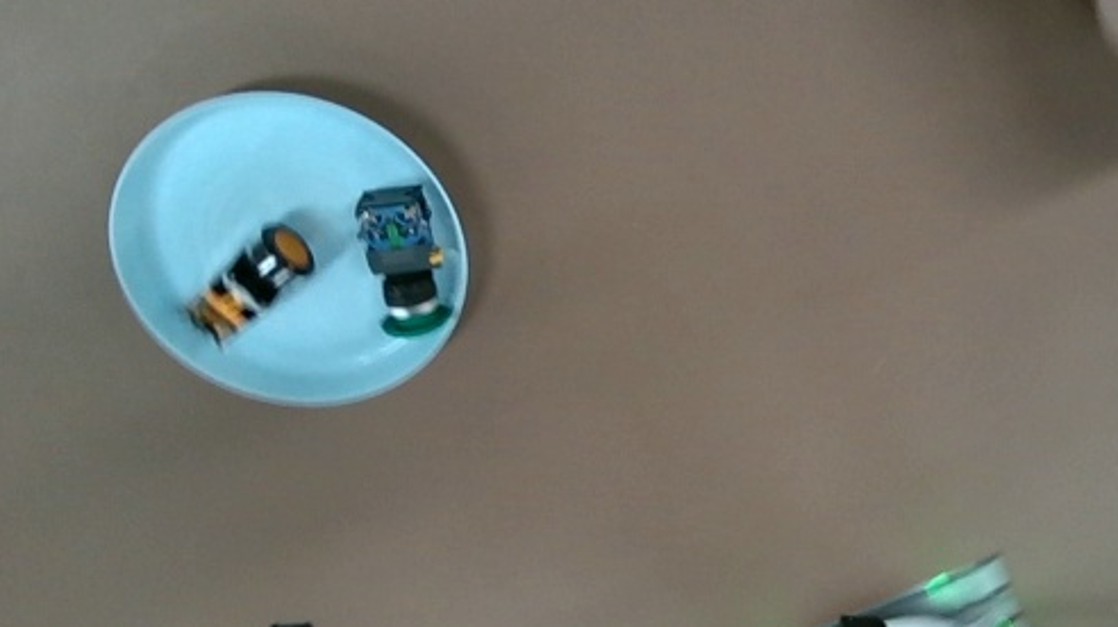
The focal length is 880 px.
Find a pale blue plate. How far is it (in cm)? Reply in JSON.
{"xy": [239, 162], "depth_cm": 46.3}
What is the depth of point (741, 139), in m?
0.49
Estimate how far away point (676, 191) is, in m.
0.50
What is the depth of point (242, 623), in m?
0.62
